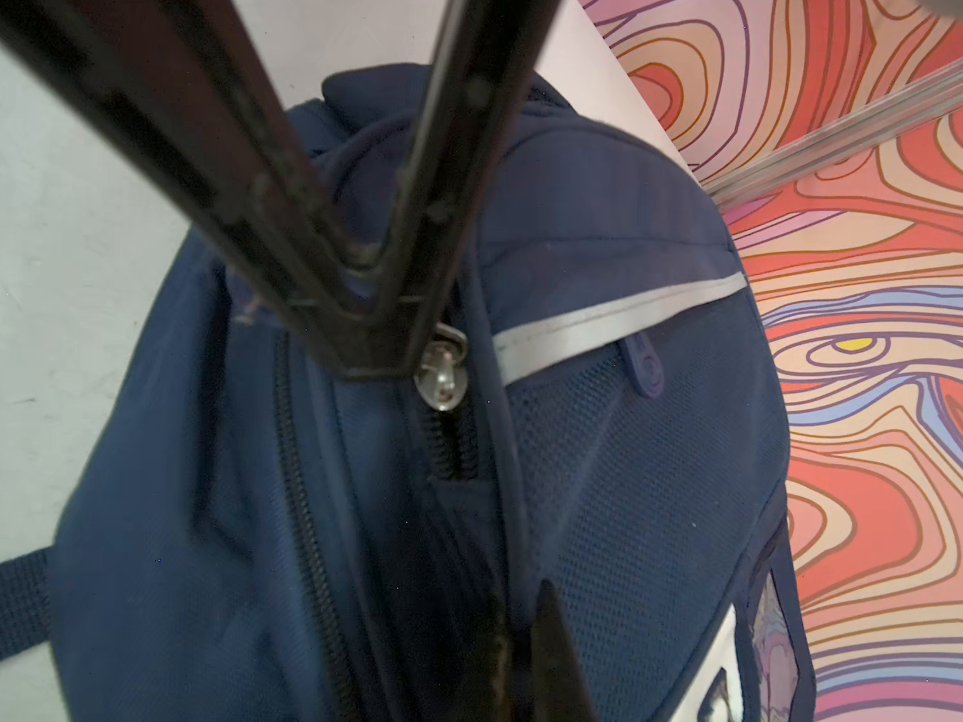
**Question:** How much should the claw move across and up or down to aim at the partly open zip? I need it in centimetres. Round it. Use signs: + is right and up.
**Answer:** [-2, 3]

**Question:** how far in front of the tool tip is the partly open zip, along the approach
I need it in centimetres. Round it.
**Answer:** 1

**Question:** Need the left-right offset of the metal slider wrt the fingertips. I need it in centimetres. Round it. Count right as positive.
**Answer:** -2

